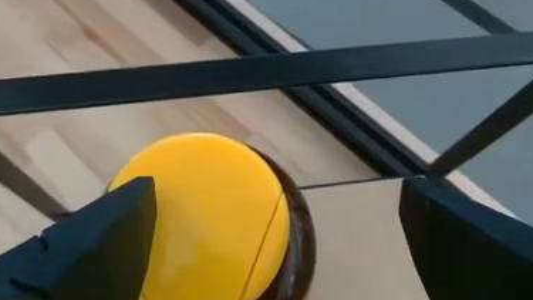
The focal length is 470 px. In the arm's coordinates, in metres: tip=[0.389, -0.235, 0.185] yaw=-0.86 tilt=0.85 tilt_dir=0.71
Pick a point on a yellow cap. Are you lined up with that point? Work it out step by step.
Yellow cap: at (201, 229)
Spot straight below the gripper: (280, 204)
Gap right in the picture ~ -0.019 m
Gap up in the picture ~ -0.007 m
Picture right, in the arm's axes = (cos(yaw), sin(yaw)) = (cos(-0.86), sin(-0.86)) = (0.652, -0.758)
Picture up, in the arm's axes = (-sin(yaw), cos(yaw)) = (0.758, 0.652)
Move = gap right * picture right + gap up * picture up = -0.019 * (0.652, -0.758) + (-0.007) * (0.758, 0.652) = (-0.018, 0.010) m
Goal = tip + move = (0.389, -0.235) + (-0.018, 0.010) = (0.371, -0.225) m
Distance to move = sqrt((-0.018)**2 + 0.010**2) = 0.021 m
Lined up (within 0.02 m)? 0.021 >= 0.02, so no
